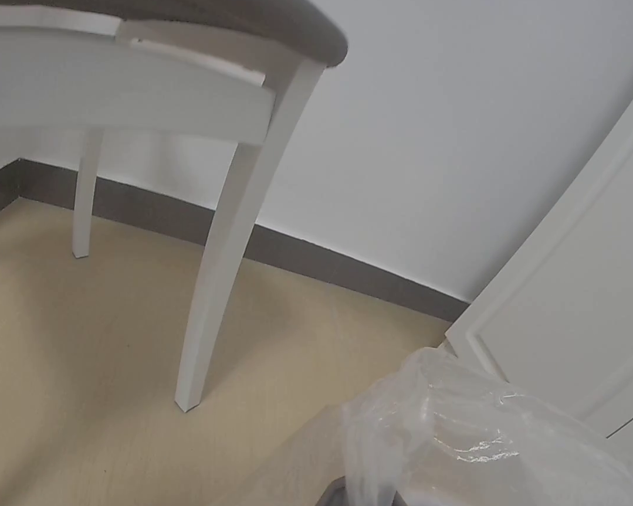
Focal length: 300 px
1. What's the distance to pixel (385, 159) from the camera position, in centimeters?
About 65.6 cm.
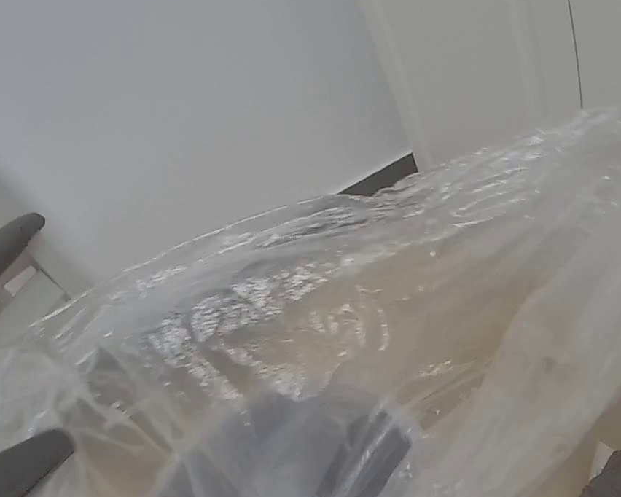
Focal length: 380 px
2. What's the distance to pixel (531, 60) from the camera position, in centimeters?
About 33.3 cm.
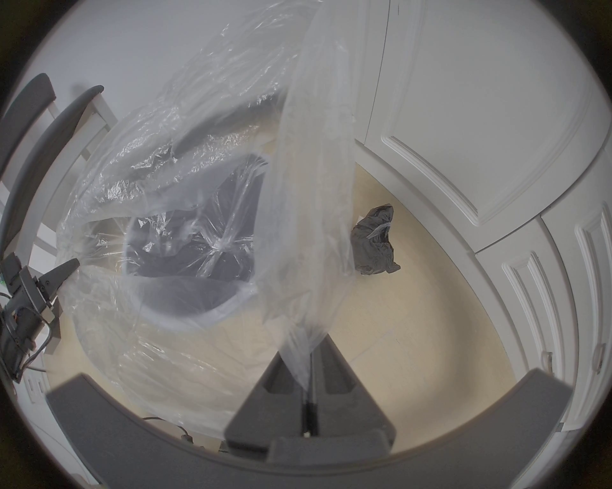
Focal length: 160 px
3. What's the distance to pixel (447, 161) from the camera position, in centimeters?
About 23.4 cm.
